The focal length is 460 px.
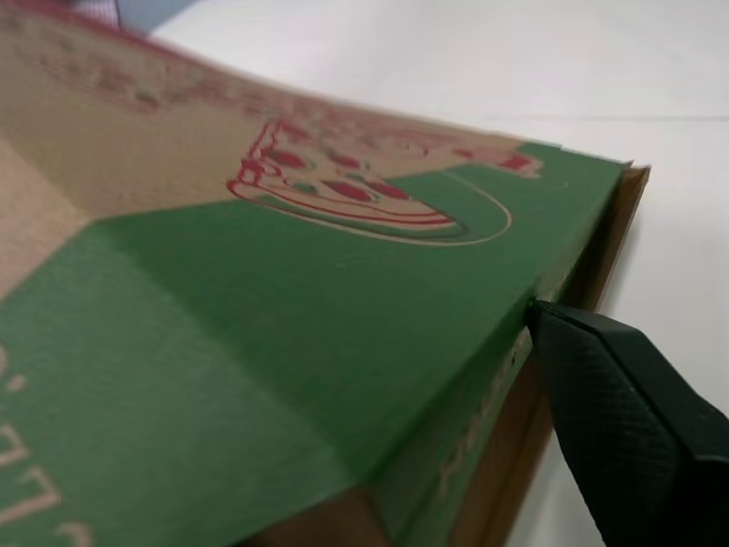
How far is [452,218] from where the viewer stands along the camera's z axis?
0.400 ft

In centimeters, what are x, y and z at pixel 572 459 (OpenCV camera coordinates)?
(3.5, 3.2, 7.7)

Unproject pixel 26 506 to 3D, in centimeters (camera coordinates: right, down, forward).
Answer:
(-5.0, 3.5, 6.8)

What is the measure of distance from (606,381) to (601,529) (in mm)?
23

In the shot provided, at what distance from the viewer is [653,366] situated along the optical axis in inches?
2.74

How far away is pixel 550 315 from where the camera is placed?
3.43 inches

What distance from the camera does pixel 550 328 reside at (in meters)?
0.086

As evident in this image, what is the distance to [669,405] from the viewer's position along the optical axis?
62 mm

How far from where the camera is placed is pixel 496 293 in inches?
3.49

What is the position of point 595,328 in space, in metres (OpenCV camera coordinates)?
(0.039, 0.009, 0.076)

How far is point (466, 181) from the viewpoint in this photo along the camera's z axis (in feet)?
0.525

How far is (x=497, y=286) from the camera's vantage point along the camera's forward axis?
9.1 centimetres

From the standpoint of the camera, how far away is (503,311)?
0.086 m
